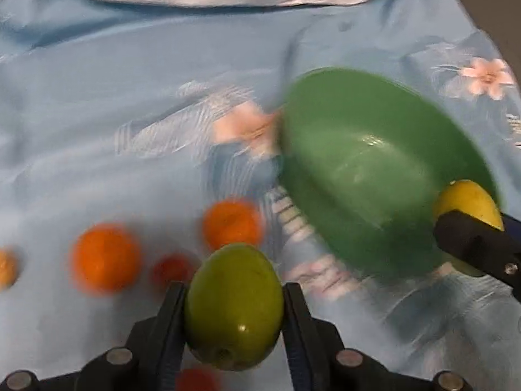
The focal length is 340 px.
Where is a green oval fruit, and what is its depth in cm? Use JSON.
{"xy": [236, 299], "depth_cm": 9.7}
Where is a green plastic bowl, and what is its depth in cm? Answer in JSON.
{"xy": [371, 153], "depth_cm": 33.5}
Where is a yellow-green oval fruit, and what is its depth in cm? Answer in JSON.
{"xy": [464, 196], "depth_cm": 12.7}
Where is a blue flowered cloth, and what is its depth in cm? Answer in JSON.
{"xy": [19, 118], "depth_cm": 27.8}
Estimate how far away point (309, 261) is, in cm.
22.0
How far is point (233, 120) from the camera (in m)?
0.29
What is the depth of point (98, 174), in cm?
25.2
